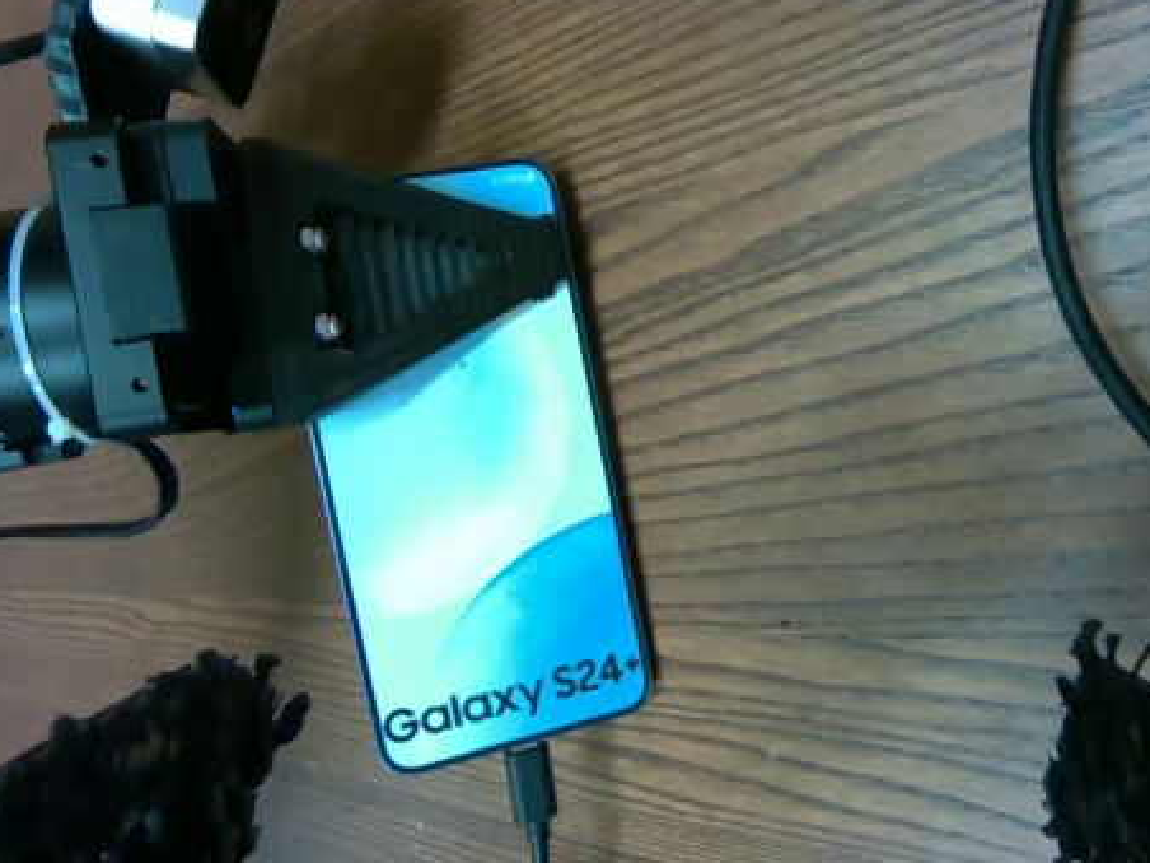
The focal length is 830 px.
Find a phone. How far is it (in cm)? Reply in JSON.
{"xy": [466, 464], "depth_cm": 23.1}
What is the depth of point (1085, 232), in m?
0.167
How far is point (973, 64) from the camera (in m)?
0.175
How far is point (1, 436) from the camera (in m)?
0.192
